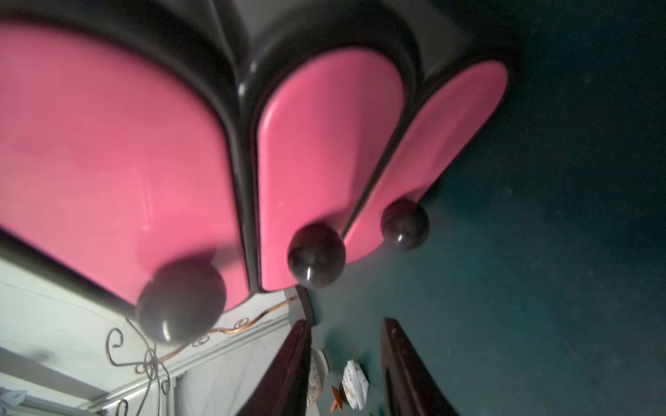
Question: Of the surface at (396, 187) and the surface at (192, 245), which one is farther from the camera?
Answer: the surface at (396, 187)

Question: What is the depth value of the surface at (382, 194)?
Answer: 4.9 in

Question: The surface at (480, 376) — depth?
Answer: 6.2 in

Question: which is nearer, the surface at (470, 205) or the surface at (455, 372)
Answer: the surface at (470, 205)

